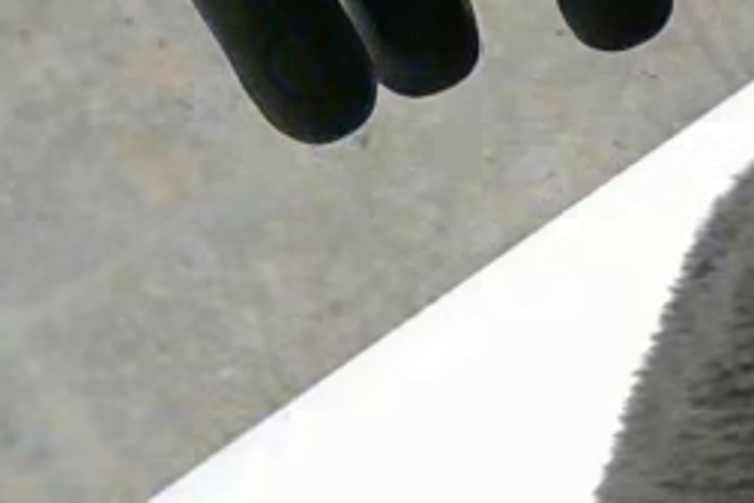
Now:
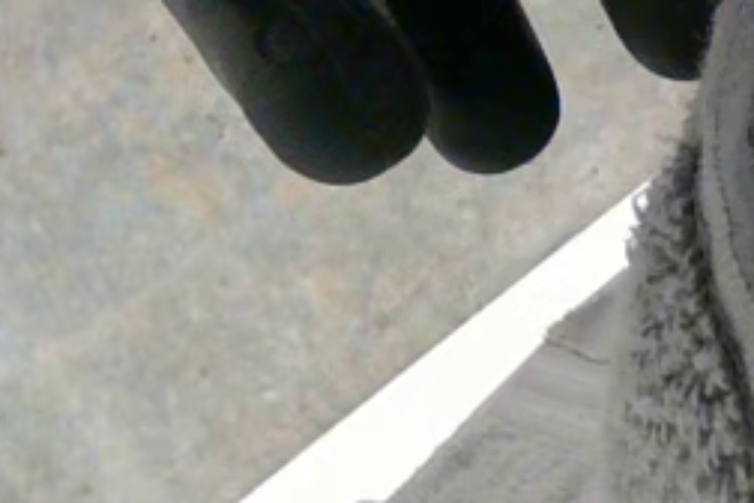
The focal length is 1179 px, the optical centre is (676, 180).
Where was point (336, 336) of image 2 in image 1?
[292, 320]
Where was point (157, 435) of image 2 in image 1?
[112, 404]
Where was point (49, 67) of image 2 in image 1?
[23, 43]
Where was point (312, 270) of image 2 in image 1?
[272, 254]
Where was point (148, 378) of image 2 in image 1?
[106, 349]
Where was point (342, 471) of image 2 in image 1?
[289, 452]
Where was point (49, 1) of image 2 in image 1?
out of view
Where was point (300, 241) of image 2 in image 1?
[261, 224]
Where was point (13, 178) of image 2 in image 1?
out of view
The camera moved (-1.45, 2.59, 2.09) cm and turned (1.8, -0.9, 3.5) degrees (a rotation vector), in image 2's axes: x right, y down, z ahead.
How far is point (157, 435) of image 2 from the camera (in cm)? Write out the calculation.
In image 1: (112, 404)
Lens distortion: small
With the camera's turn undone = (112, 404) rotated by (-1.8, 0.9, -3.5) degrees = (147, 474)
Disparity in y = 474 − 435 = 39 px
Pixels from centre = 474 − 180 = 294 px
Depth = (focal length × move down − pixels from centre × move ahead) / disparity = (1179 × 2.59 − 294 × 2.09) / 39 = (3053.61 − 614.46) / 39 = 2439.15 / 39 = 62.5 cm
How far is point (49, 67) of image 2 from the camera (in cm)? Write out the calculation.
In image 1: (23, 43)
Lens distortion: small
With the camera's turn undone = (23, 43) rotated by (-1.8, 0.9, -3.5) degrees = (43, 120)
Disparity in y = 120 − 67 = 53 px
Pixels from centre = 120 − 180 = -60 px
Depth = (focal length × move down − pixels from centre × move ahead) / disparity = (1179 × 2.59 − (-60) × 2.09) / 53 = (3053.61 − (-125.4)) / 53 = 3179.01 / 53 = 60.0 cm
